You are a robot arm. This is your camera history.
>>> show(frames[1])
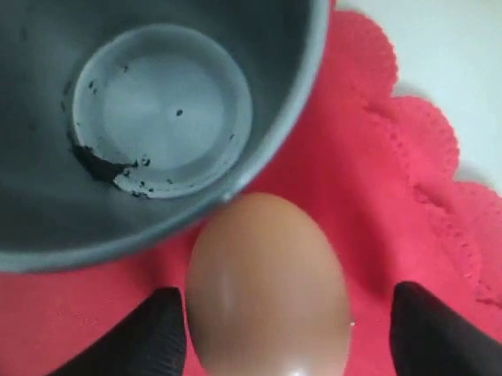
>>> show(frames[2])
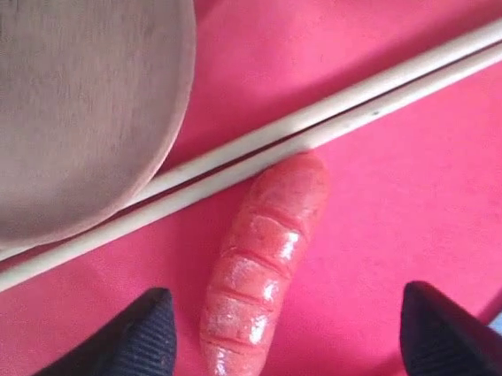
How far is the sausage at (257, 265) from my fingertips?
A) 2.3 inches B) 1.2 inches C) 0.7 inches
B) 1.2 inches
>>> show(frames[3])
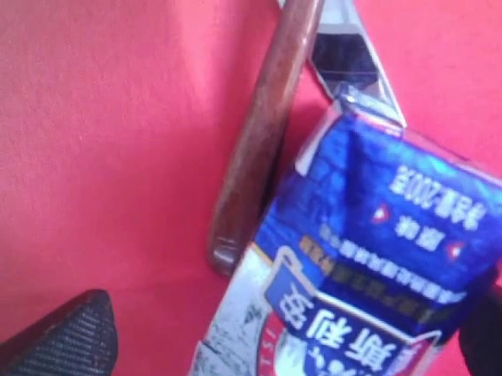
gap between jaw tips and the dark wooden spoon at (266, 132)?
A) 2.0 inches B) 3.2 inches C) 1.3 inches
A) 2.0 inches
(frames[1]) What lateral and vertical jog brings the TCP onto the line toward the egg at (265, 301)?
0.2 inches to the left, 0.7 inches up.
